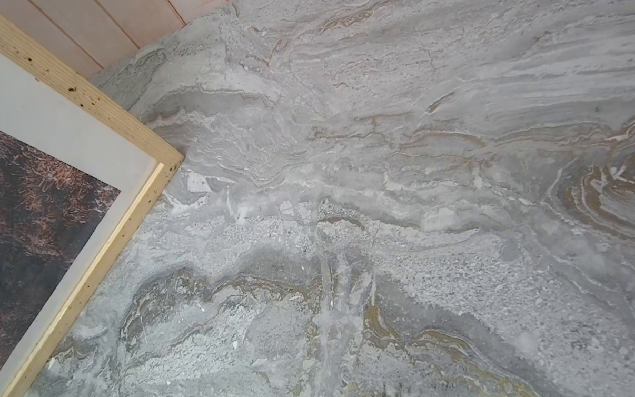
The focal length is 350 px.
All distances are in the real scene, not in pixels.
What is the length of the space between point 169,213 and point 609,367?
363mm

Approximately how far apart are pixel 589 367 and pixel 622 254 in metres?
0.068

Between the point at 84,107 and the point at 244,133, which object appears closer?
the point at 84,107

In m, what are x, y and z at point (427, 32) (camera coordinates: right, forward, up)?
(0.091, 0.337, 0.132)

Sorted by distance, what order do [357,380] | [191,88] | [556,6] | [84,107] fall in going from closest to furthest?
[357,380] → [84,107] → [556,6] → [191,88]

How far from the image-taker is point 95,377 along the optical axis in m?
0.320

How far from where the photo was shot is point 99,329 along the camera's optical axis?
0.338m

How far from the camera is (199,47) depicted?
1.411ft

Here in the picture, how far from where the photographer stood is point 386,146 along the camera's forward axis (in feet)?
1.026

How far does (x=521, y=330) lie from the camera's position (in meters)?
0.240

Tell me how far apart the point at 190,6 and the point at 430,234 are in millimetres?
386

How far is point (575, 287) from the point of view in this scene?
0.789 feet

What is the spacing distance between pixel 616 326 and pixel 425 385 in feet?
0.370

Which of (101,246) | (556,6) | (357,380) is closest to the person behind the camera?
(357,380)

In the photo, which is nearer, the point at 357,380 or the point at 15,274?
the point at 357,380

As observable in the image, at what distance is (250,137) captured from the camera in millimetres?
360

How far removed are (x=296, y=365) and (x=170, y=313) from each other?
0.136 metres

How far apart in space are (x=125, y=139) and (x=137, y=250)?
0.112 meters

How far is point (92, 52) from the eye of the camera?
1.546 feet

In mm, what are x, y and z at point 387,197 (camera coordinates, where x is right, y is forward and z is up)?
(53, 297, -1)

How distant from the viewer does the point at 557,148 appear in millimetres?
273

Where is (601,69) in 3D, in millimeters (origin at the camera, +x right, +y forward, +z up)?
(192, 284, 80)

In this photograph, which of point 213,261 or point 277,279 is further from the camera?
point 213,261
